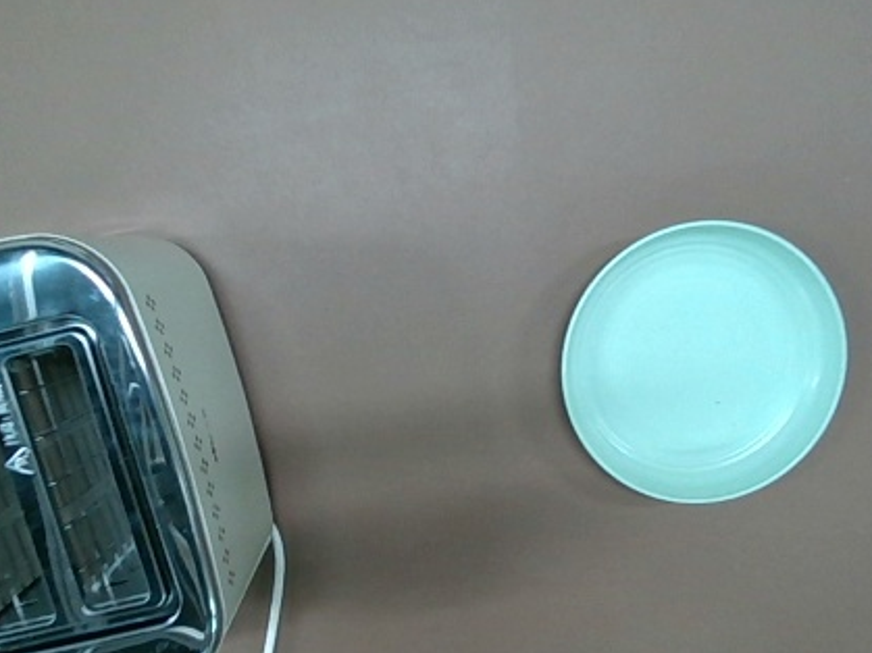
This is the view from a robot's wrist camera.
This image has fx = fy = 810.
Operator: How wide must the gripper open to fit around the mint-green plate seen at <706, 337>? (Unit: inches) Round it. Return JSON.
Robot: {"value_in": 8}
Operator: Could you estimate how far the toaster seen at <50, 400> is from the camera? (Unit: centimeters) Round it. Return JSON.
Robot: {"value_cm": 42}
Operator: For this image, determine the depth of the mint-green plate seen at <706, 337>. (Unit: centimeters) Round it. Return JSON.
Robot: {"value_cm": 57}
